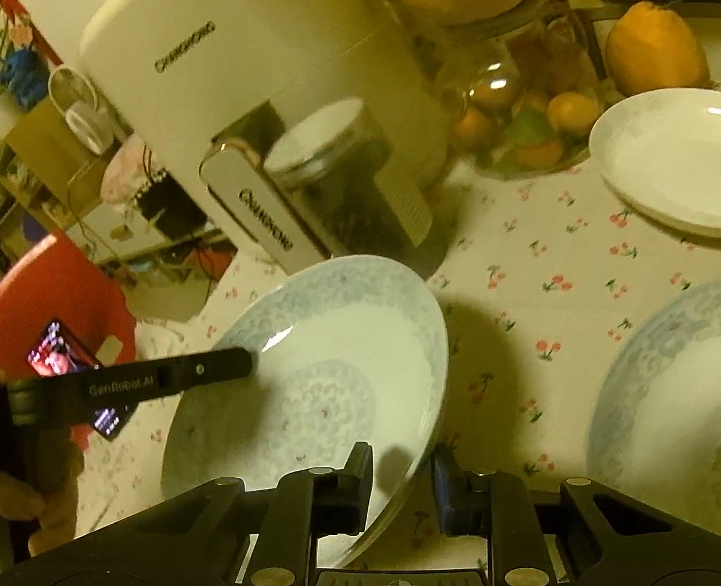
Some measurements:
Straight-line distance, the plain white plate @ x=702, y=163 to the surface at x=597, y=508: 282mm.
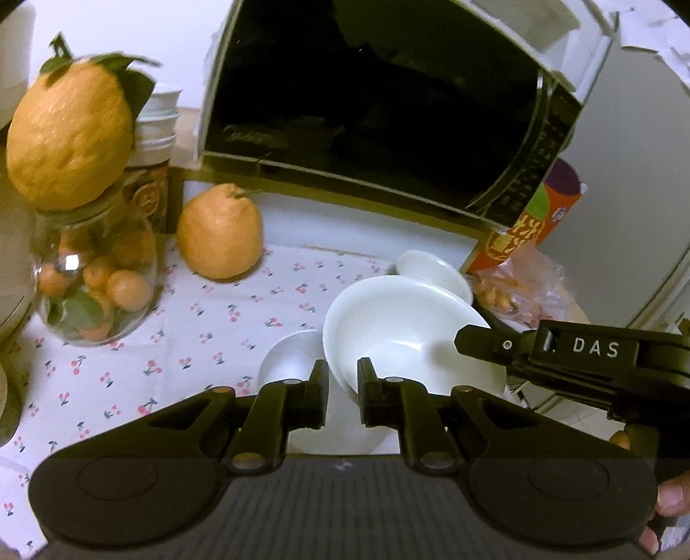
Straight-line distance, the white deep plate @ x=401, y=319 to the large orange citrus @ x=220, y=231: 179mm.
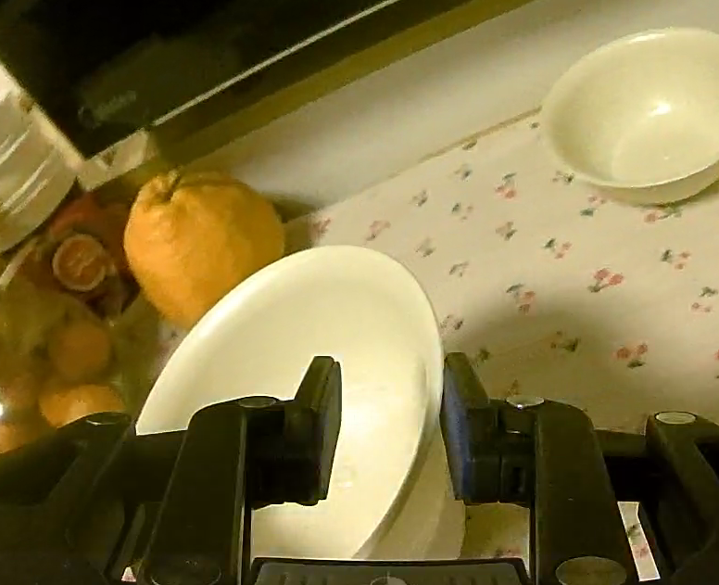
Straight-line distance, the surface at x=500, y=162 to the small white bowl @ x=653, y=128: 90mm.
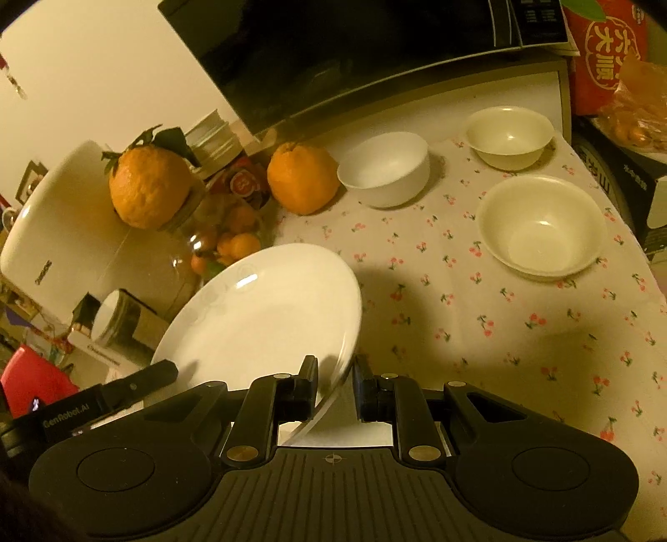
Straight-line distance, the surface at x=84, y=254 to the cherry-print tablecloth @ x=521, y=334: 458mm.
